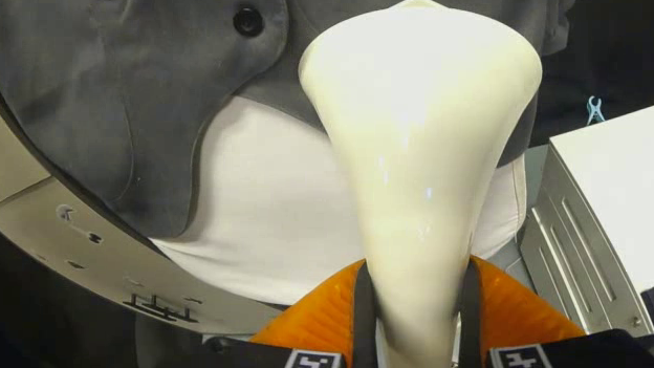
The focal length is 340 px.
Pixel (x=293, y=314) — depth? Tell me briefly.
Its depth is about 0.112 m.
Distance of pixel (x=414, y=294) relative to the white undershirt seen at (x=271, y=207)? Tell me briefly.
approx 0.147 m
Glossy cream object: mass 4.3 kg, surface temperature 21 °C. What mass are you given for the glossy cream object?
4.3 kg
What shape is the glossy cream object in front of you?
Flared, like a trumpet
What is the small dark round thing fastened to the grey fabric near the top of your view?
A button
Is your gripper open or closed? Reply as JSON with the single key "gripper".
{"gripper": "open"}
